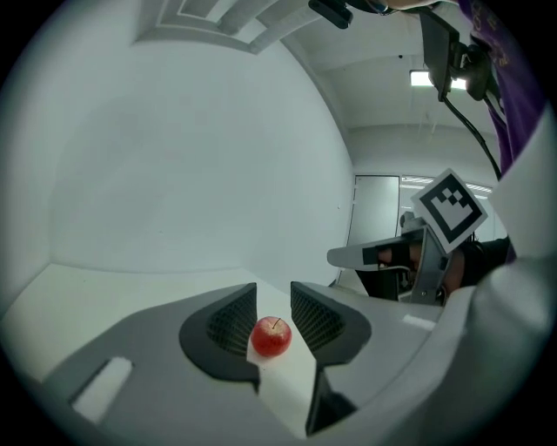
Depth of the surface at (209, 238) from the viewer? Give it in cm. I'd estimate 50.4 cm.
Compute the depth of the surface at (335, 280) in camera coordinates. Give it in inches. It's roughly 87.4 in from the lens.
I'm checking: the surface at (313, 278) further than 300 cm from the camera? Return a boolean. False
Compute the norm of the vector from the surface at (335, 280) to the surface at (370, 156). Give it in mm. Straight line: 2559 mm.
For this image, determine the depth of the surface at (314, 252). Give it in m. Roughly 1.290 m.
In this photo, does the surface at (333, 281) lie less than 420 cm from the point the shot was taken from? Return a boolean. True
